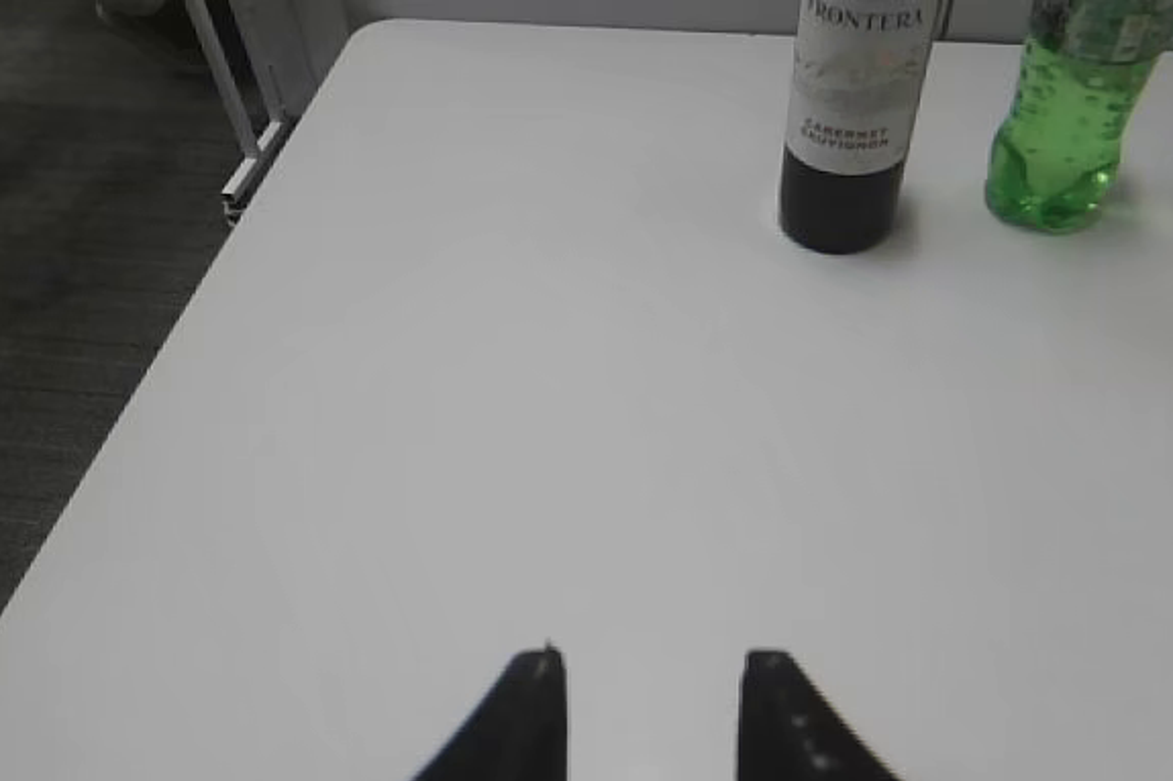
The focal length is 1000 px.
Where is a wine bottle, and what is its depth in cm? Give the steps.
Location: (853, 123)
Opposite edges: (788, 114), (911, 131)
Size in the image = √((911 - 788)² + (131 - 114)²) = 124 px
Physical size ≈ 5.7 cm
Depth = focal length · physical size / size in the image = 1000 · 5.7 / 124 = 46.0 cm
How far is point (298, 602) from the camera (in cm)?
40.2
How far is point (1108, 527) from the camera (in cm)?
40.6
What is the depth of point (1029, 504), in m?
0.415
